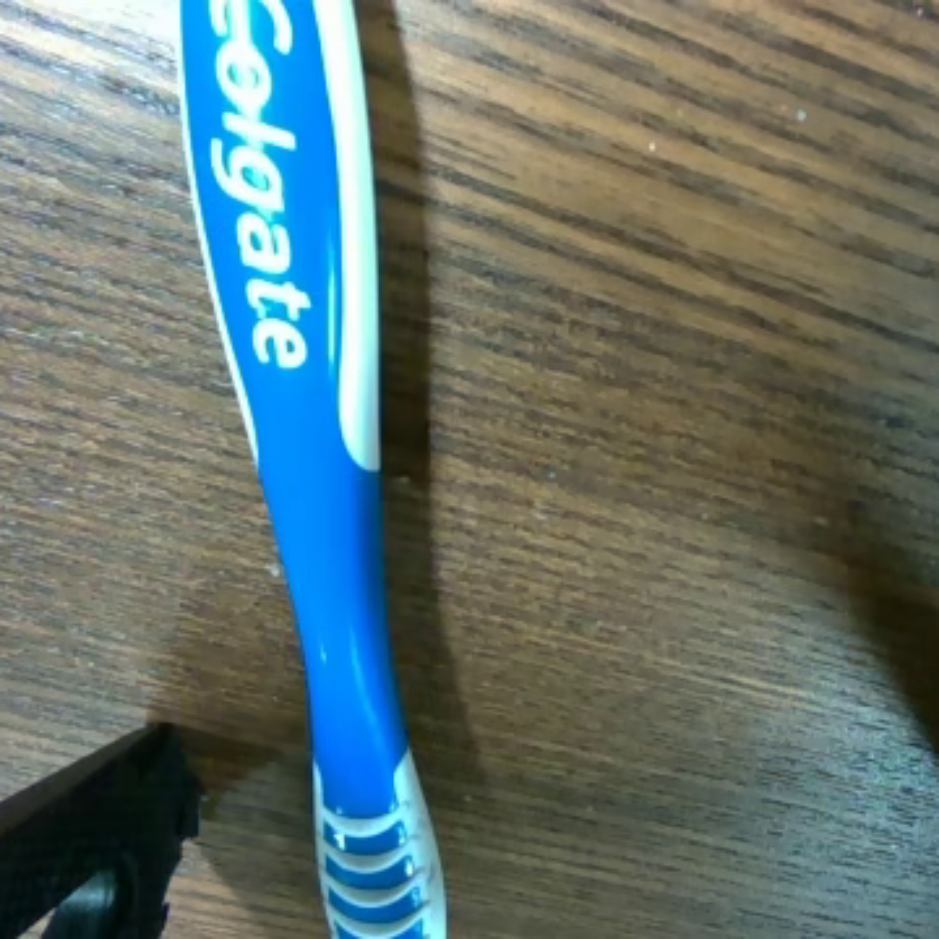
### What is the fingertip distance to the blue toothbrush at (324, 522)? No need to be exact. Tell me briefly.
4 cm, roughly.

